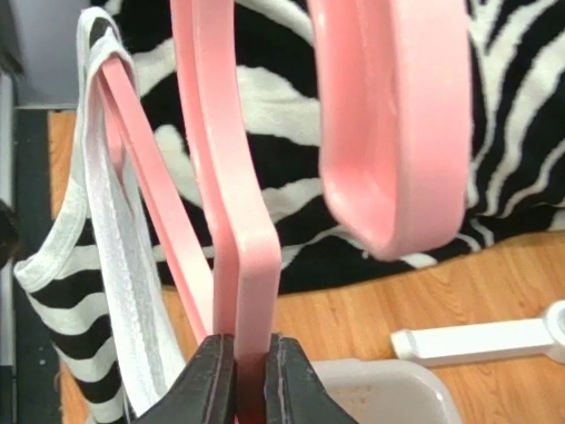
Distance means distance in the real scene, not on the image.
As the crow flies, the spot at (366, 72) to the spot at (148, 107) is 552 millimetres.
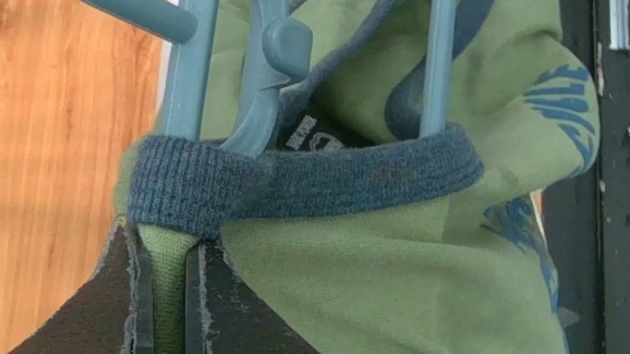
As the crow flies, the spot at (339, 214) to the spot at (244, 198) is 34 millimetres.
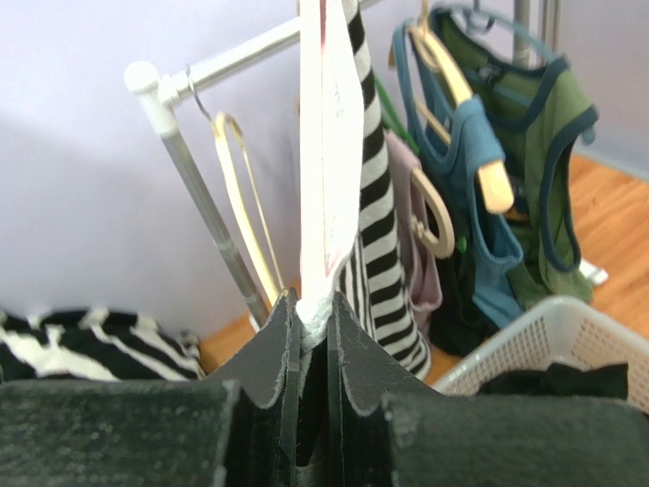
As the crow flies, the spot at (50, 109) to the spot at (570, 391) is 778 millimetres.
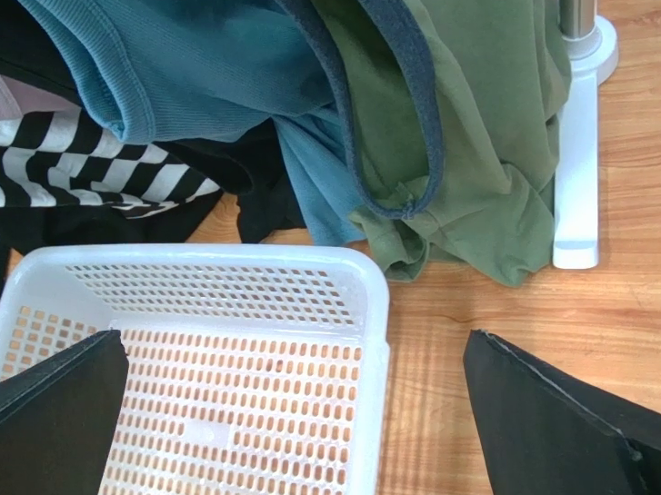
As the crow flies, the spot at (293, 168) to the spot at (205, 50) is 161 millimetres.
